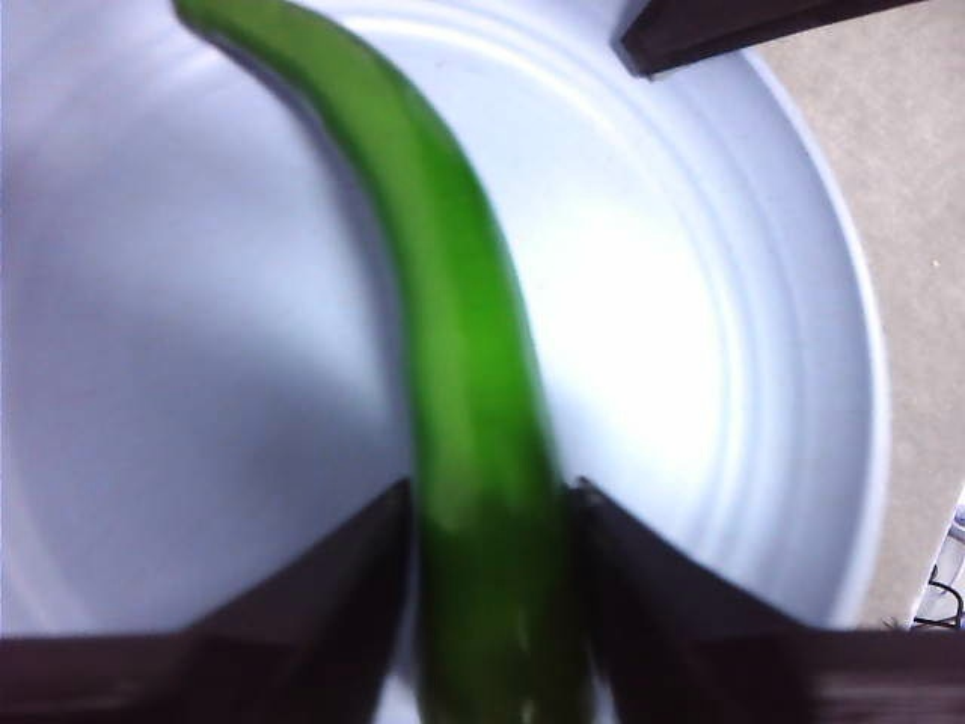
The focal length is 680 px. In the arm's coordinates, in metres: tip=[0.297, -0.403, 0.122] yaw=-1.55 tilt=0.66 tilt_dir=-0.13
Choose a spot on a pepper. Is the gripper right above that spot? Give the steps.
Pepper: at (466, 377)
Going straight down, the gripper lands at: (493, 501)
Error right in the picture ≈ -0.007 m
Error up in the picture ≈ 0.020 m
Picture right, in the arm's axes = (cos(yaw), sin(yaw)) = (cos(-1.55), sin(-1.55)) = (0.021, -1.000)
Picture up, in the arm's axes = (-sin(yaw), cos(yaw)) = (1.000, 0.021)
Move = error right × picture right + error up × picture up = -0.007 × (0.021, -1.000) + 0.020 × (1.000, 0.021) = (0.020, 0.007) m
New position = tip + move = (0.297, -0.403) + (0.020, 0.007) = (0.317, -0.396) m
Length of the move = √(0.020² + 0.007²) = 0.021 m
Lined up (within 0.02 m)? 0.021 ≥ 0.02, so no
